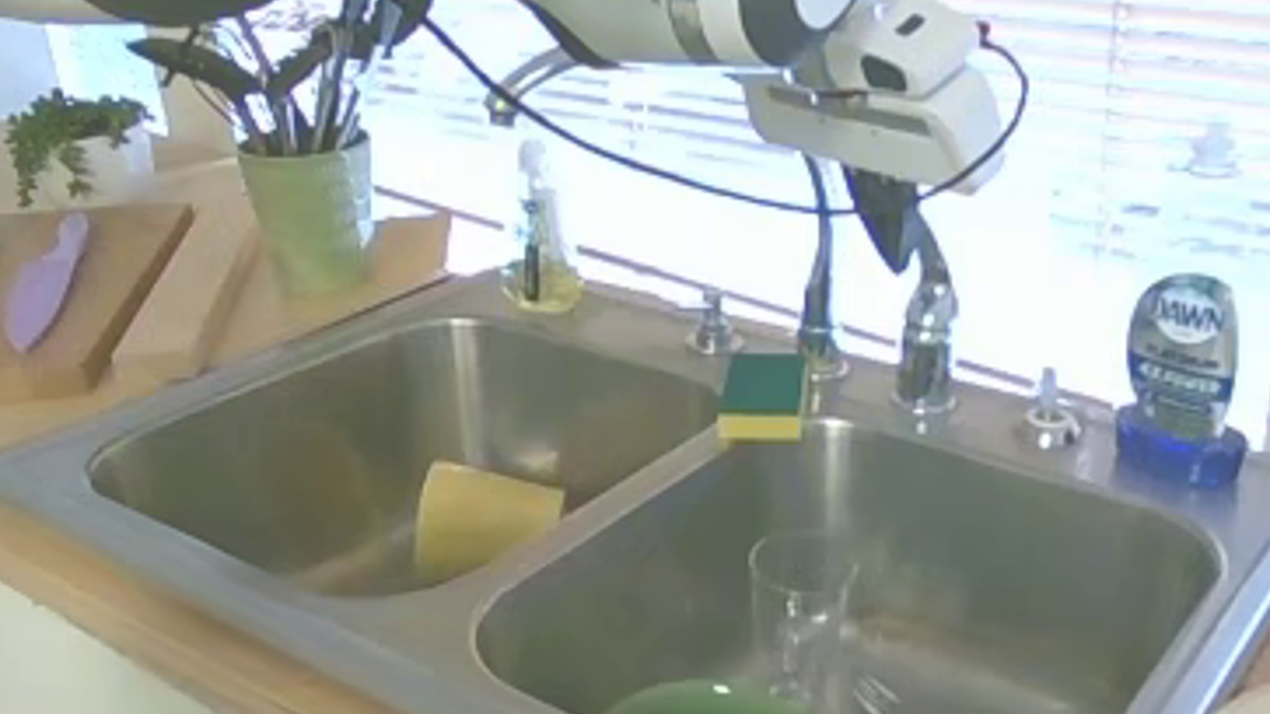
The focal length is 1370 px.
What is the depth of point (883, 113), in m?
0.866
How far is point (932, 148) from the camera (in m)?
0.850
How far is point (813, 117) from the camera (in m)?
0.916
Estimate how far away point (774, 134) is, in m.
0.961
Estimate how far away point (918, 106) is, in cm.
82.0
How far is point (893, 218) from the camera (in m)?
0.939
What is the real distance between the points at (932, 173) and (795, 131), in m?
0.121
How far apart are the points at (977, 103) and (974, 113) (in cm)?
0.7
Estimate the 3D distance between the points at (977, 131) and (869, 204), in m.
0.134
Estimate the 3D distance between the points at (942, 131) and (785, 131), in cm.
16.0
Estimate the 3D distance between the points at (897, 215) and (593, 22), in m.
0.262
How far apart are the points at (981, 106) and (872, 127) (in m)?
0.079
